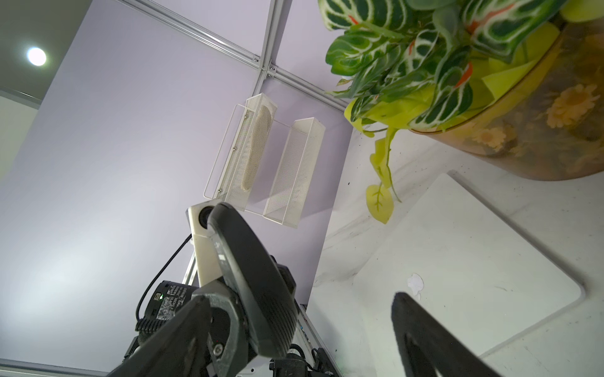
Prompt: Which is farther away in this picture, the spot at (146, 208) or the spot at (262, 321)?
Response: The spot at (146, 208)

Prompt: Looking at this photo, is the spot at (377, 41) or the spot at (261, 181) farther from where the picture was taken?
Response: The spot at (261, 181)

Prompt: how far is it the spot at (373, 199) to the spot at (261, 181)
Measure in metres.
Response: Around 0.553 m

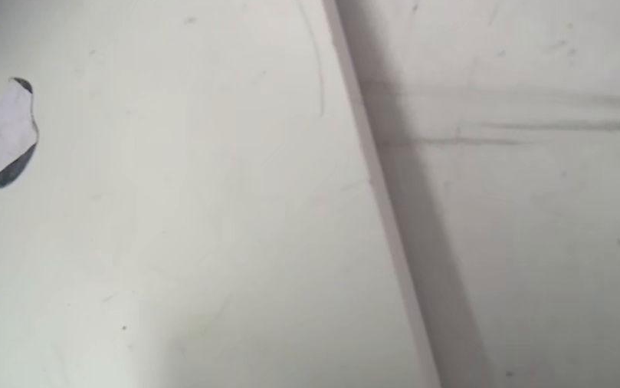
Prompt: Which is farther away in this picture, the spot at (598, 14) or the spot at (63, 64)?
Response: The spot at (63, 64)

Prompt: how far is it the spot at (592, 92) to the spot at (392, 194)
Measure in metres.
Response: Around 0.037 m

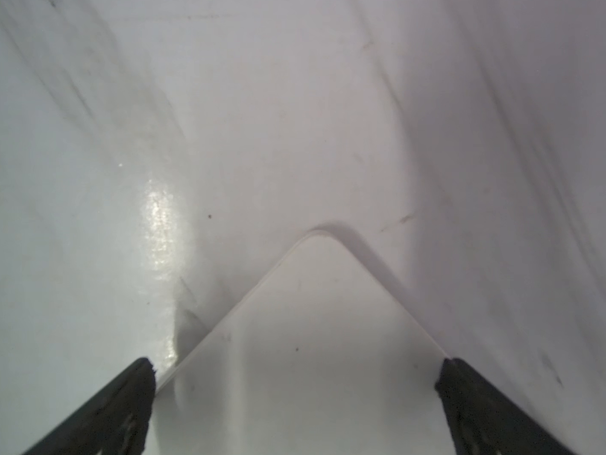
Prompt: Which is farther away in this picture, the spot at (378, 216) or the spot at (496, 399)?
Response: The spot at (378, 216)

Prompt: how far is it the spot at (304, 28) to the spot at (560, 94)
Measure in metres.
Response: Around 0.088 m

